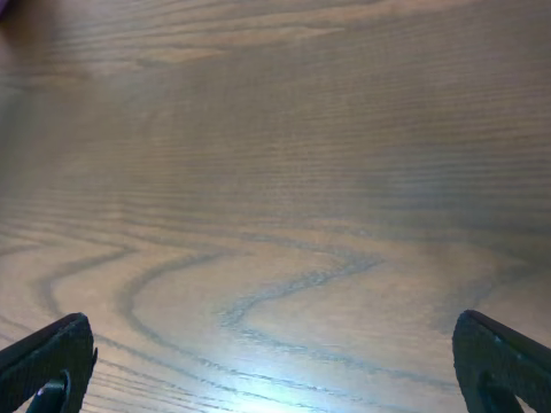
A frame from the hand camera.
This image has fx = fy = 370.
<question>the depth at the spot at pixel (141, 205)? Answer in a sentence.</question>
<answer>It's roughly 31.5 cm from the lens.</answer>
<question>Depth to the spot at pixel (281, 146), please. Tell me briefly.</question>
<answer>Roughly 28.2 cm.</answer>
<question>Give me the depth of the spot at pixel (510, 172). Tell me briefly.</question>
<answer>Roughly 22.1 cm.</answer>
